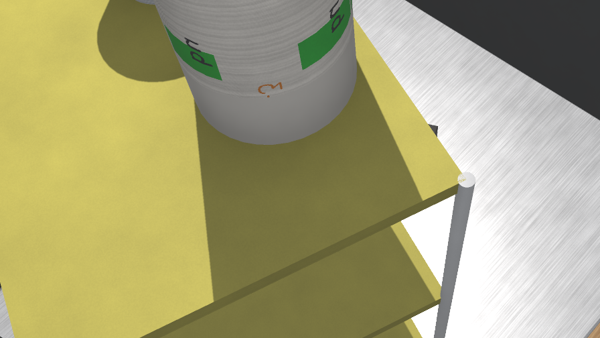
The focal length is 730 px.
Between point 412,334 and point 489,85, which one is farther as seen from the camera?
point 489,85

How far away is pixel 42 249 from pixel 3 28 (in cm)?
15.1

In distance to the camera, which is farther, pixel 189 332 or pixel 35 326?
pixel 189 332

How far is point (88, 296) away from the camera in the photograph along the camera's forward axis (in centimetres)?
33.5

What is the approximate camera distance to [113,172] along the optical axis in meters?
0.37

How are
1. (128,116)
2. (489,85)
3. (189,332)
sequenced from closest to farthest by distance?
(128,116), (189,332), (489,85)

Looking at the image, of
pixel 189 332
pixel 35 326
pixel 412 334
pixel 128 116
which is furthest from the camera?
pixel 412 334

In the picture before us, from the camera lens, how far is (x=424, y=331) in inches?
25.07

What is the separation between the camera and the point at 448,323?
63.8 centimetres

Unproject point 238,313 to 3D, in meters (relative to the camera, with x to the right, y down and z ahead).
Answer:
(-0.042, 0.097, 0.488)

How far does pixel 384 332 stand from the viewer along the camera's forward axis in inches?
24.80

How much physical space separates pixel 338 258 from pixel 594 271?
279 millimetres

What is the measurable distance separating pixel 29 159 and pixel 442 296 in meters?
0.27

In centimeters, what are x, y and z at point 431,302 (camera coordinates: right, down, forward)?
(8.6, 8.7, 47.7)

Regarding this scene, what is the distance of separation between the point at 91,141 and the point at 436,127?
406mm

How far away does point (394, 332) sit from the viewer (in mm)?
629

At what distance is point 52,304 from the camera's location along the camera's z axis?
0.34 m

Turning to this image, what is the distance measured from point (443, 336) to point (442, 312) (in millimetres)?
57

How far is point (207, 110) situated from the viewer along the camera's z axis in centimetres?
36.0

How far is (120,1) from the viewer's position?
426 millimetres

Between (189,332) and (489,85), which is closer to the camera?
(189,332)

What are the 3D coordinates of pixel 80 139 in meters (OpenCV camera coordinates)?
(-0.114, -0.016, 0.380)

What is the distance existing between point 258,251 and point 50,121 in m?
0.14
